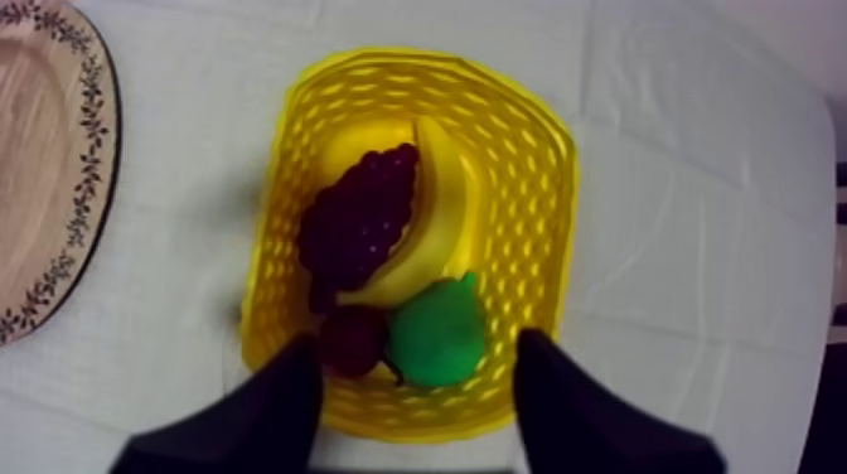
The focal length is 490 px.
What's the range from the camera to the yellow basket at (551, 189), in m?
0.308 metres
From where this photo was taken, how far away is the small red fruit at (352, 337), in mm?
303 millimetres
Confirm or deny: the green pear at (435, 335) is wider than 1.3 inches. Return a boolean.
true
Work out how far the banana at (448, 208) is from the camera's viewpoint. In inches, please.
13.6 inches
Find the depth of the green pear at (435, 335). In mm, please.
302 millimetres
